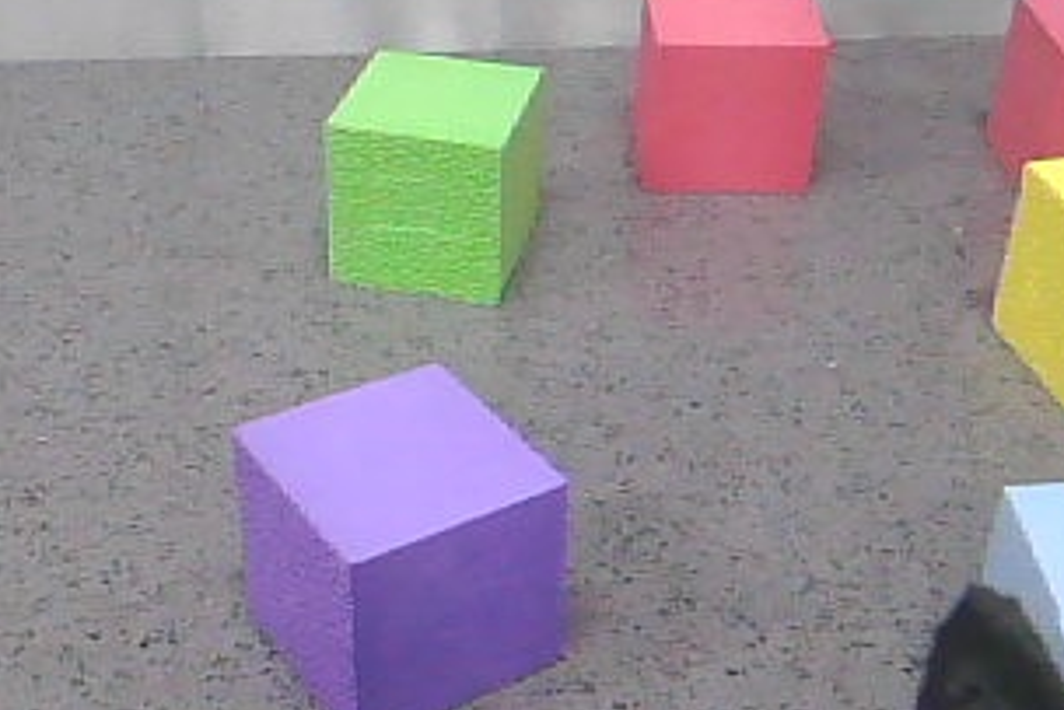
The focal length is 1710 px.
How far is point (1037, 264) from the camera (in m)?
0.534
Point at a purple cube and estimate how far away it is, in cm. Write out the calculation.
Location: (400, 508)
Endpoints: (357, 390), (461, 702)
Size in the image = sqrt((461 - 357)**2 + (702 - 390)**2) = 329 px
Physical size ~ 8.1 cm
Depth = focal length * physical size / size in the image = 1710 * 8.1 / 329 = 42.1 cm
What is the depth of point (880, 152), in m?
0.669
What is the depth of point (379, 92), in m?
0.570
